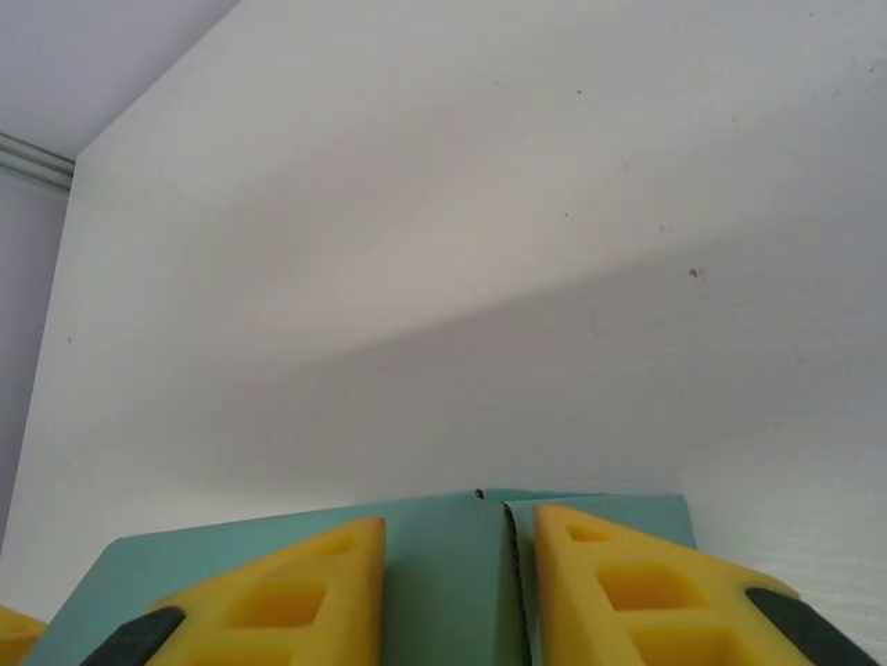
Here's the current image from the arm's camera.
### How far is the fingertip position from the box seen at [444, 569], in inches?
~0.2 inches

